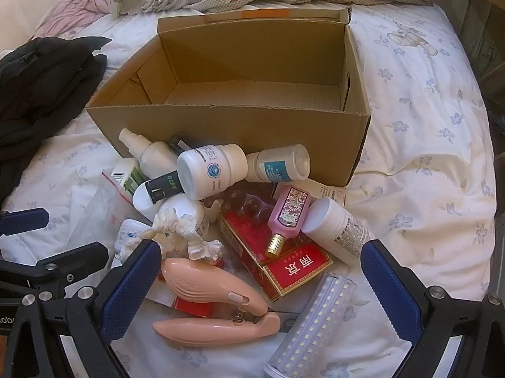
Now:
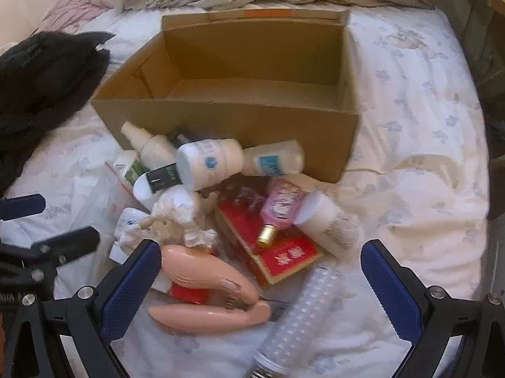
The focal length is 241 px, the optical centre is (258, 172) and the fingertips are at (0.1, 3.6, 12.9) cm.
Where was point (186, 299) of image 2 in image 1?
[191, 313]
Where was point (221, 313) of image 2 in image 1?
[228, 326]
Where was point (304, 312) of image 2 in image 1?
[316, 322]
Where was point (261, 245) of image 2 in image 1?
[269, 256]
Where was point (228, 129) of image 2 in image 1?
[230, 134]
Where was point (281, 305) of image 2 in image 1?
[291, 316]
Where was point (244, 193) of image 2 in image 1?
[249, 201]
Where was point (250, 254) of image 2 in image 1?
[257, 265]
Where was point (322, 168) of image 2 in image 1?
[329, 172]
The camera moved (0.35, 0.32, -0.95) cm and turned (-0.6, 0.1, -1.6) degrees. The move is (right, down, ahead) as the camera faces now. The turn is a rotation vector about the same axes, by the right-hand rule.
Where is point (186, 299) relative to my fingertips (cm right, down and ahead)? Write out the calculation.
In image 1: (191, 313)
Lens distortion: too large to triangulate
Depth by eye: about 16.7 cm
Right of the camera: about -5.8 cm
Down from the camera: about 10.2 cm
From the fingertips = (right, down, depth) - fingertips = (-5.8, 10.2, 16.7) - (0.1, 3.6, 12.9) = (-5.9, 6.6, 3.8) cm
Is that point where the fingertips would close? no
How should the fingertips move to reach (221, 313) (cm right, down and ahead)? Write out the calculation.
In image 1: (228, 326)
Lens distortion: too large to triangulate
Depth by eye: about 16.0 cm
Right of the camera: about -2.9 cm
Down from the camera: about 10.8 cm
From the fingertips = (right, down, depth) - fingertips = (-2.9, 10.8, 16.0) - (0.1, 3.6, 12.9) = (-3.0, 7.2, 3.1) cm
Is that point where the fingertips would close? no
